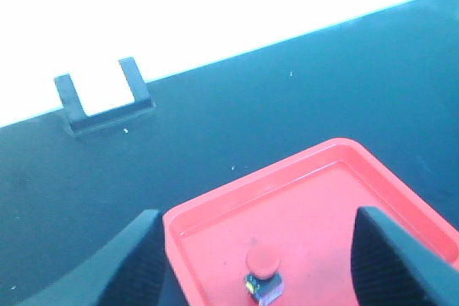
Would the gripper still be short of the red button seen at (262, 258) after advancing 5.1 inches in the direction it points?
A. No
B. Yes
B. Yes
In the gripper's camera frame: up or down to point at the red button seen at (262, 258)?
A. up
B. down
B. down
